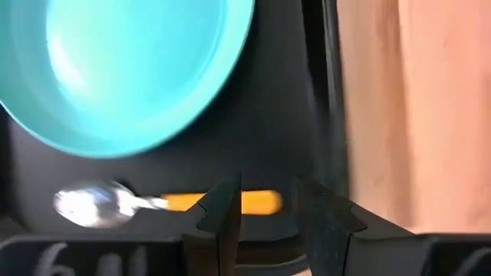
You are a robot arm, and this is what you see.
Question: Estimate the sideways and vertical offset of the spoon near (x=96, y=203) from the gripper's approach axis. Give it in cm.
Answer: It's 15.7 centimeters to the left and 8.4 centimeters down.

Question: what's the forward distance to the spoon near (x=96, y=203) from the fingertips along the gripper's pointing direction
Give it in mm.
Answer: 107 millimeters in the pointing direction.

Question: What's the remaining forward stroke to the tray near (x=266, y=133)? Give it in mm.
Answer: 100 millimeters in the pointing direction.

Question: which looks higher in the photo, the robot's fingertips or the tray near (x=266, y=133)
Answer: In the photo, the tray near (x=266, y=133) appears higher than the robot's fingertips.

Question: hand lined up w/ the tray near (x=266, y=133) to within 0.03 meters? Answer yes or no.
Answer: Yes

